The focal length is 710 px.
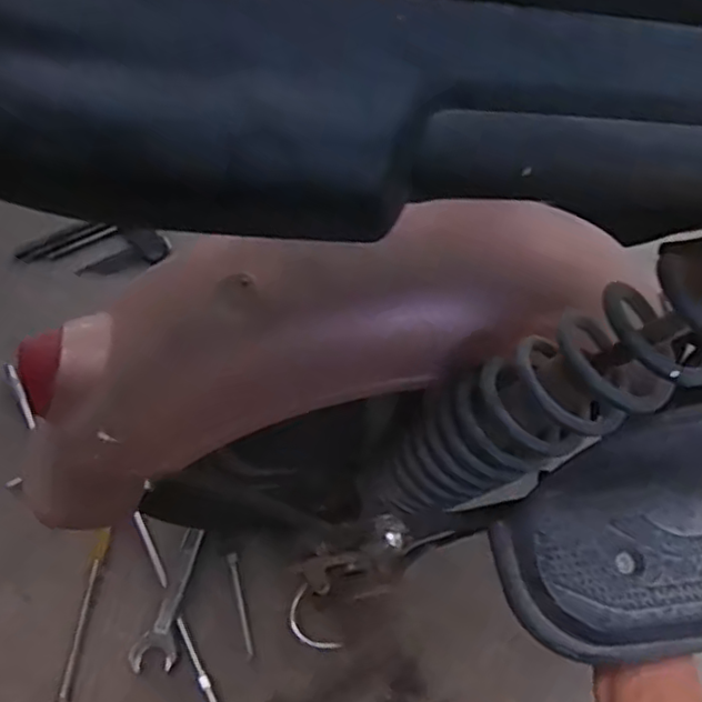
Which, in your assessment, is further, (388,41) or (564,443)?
(564,443)

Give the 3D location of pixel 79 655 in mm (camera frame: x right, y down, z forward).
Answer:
(-233, 262, 608)

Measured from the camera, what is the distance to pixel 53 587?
0.627m

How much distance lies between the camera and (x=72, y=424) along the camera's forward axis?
0.360m

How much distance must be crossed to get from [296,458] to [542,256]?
205 mm

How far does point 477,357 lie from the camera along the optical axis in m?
0.337

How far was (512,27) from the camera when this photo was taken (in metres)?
0.141

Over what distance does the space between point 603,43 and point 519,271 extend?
0.678 feet

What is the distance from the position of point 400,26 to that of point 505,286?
0.730 feet

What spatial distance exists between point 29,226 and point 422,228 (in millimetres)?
497

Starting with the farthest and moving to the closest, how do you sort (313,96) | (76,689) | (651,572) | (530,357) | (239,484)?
1. (76,689)
2. (239,484)
3. (651,572)
4. (530,357)
5. (313,96)

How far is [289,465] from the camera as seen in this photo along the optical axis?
468mm

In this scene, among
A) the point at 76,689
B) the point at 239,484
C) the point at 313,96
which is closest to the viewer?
the point at 313,96

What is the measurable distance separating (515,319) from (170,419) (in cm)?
17.7

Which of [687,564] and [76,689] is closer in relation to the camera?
[687,564]

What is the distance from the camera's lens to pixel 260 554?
666mm

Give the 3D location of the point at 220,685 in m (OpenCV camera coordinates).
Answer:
(-0.114, 0.292, 0.616)

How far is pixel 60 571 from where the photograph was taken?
2.067 ft

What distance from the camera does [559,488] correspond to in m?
0.413

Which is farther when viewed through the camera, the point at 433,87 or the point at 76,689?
the point at 76,689

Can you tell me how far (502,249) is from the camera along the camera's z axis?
1.138 feet

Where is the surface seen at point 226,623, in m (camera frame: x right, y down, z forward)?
(-0.113, 0.246, 0.638)

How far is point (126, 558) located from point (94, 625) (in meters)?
0.061
